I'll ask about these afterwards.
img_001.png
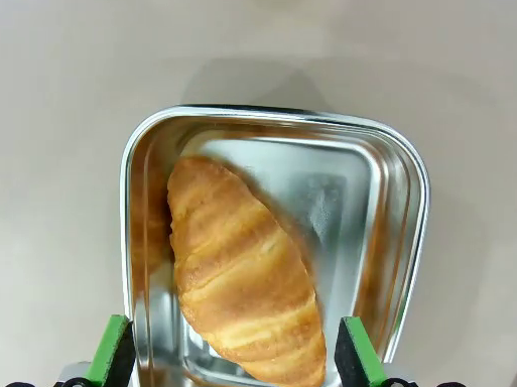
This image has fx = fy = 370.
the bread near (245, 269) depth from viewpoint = 16.1 cm
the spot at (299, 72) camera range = 17.8 cm
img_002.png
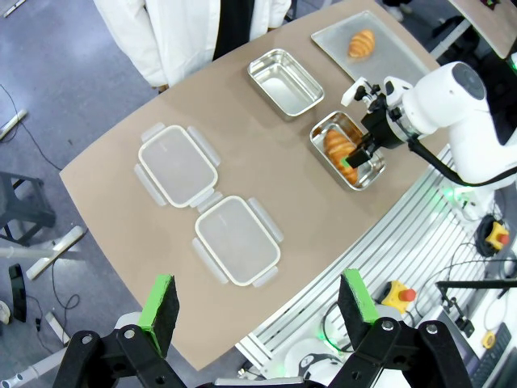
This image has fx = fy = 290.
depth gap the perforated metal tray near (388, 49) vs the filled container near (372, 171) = 12.0 cm
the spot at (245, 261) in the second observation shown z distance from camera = 64.4 cm
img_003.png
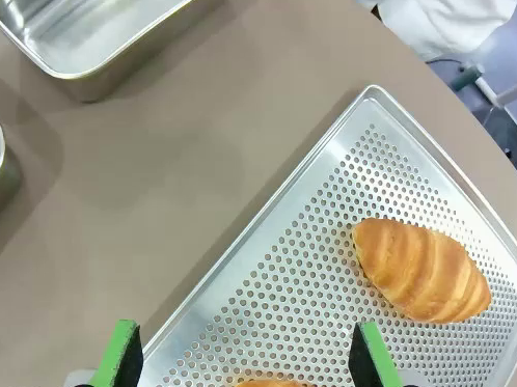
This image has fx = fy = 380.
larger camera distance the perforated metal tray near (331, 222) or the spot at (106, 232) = The perforated metal tray near (331, 222)
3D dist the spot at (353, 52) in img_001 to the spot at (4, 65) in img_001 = 23.0 cm
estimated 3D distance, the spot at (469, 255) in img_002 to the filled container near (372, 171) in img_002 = 58.6 cm
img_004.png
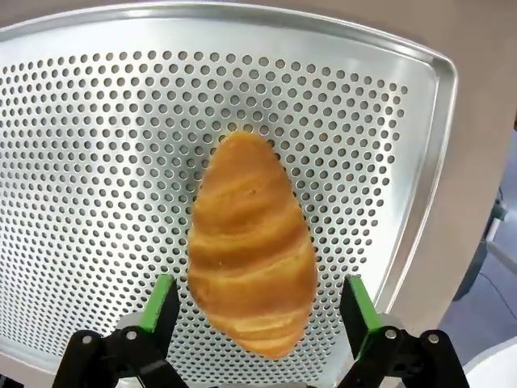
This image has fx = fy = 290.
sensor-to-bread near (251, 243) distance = 12.8 cm
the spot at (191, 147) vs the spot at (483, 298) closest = The spot at (191, 147)
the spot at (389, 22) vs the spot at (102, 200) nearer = The spot at (389, 22)
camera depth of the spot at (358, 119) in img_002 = 74.9 cm
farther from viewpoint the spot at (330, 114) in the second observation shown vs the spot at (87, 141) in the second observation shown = The spot at (87, 141) in the second observation shown
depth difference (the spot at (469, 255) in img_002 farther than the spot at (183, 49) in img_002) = 21.3 cm
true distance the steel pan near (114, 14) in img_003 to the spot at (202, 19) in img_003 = 7.6 cm
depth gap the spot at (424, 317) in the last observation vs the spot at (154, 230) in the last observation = 5.3 cm
